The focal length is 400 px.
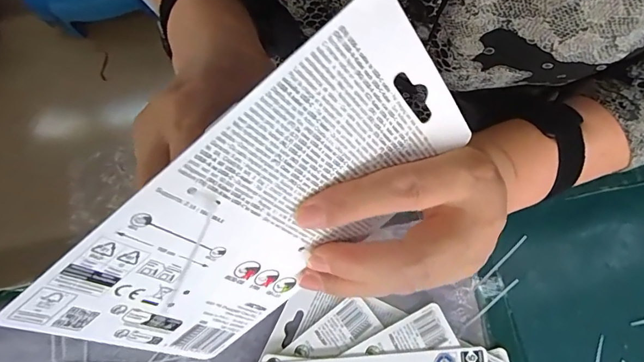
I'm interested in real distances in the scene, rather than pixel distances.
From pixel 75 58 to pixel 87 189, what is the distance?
794 mm

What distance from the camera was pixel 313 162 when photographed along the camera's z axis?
0.525ft

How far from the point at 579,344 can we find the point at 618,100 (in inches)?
7.84

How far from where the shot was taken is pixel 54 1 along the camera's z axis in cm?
109.4

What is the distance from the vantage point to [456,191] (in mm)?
172

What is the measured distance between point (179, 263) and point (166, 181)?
43mm

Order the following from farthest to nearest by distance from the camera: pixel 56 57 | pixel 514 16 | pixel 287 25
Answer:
pixel 56 57, pixel 287 25, pixel 514 16

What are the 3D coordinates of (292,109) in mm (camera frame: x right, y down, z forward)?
(-10, -25, 142)

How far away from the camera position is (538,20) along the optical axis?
0.615ft

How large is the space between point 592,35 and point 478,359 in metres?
0.24

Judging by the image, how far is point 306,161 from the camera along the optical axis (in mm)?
158

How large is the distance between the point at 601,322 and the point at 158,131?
1.178 feet

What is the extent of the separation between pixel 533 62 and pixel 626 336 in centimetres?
25.3

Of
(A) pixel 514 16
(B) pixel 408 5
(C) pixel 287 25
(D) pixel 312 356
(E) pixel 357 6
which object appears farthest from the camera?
(D) pixel 312 356

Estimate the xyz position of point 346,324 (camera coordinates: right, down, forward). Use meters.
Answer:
(0.022, 0.114, 0.330)

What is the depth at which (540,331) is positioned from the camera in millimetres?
323

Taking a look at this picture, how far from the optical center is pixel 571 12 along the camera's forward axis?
0.18 meters

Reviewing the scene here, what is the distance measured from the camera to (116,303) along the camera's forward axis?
176 millimetres

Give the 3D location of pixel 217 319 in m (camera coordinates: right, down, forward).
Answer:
(-0.049, 0.066, 0.206)

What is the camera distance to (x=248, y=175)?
154 mm

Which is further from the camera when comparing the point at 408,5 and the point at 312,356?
the point at 312,356

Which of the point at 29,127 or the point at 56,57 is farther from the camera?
the point at 29,127

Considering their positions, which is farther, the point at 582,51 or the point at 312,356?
the point at 312,356
